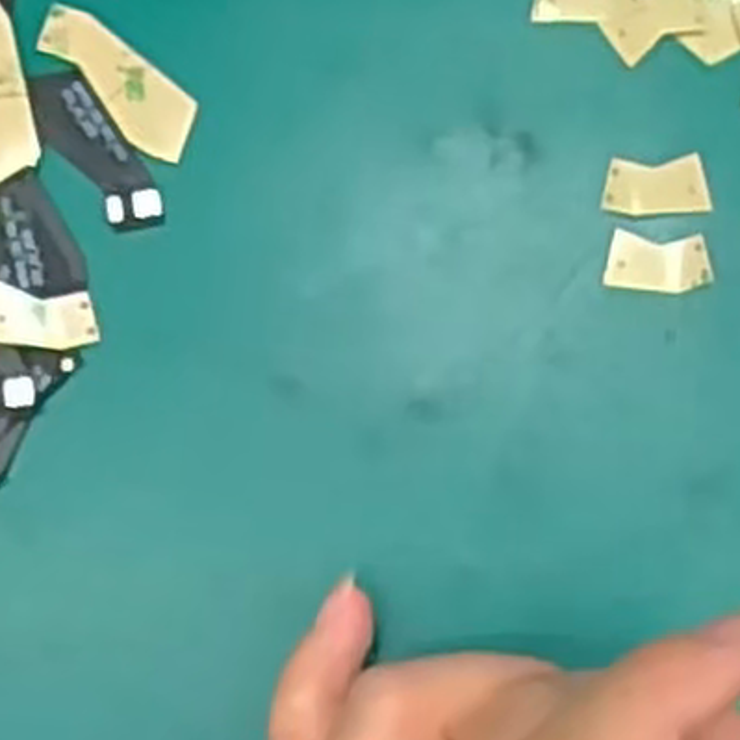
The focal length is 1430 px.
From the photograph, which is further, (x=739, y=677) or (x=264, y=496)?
(x=264, y=496)

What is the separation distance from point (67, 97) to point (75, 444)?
2.68 inches

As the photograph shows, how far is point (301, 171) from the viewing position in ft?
0.93

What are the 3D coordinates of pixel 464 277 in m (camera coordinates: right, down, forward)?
(0.019, -0.018, 0.280)

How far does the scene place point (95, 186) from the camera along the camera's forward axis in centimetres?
28.7

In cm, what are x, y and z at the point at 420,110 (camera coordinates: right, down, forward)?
(1.0, -5.1, 28.5)

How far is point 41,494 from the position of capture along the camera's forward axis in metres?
0.28

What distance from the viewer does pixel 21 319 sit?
11.13 inches

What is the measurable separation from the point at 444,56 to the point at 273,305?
60 millimetres

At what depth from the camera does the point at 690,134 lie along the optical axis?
279 millimetres

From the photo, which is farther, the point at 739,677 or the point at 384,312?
the point at 384,312

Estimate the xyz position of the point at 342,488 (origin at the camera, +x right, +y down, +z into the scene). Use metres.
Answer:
(-0.005, 0.023, 0.277)

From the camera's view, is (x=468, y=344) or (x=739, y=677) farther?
(x=468, y=344)

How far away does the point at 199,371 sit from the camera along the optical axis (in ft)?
0.92

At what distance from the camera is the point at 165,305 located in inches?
11.15

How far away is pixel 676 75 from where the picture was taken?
281 mm

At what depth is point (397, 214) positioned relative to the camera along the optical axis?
0.28m

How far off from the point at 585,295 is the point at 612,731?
0.337 ft

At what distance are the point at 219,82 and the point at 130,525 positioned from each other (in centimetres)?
8.9

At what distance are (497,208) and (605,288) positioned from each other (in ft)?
0.09

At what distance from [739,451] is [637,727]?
0.08 metres
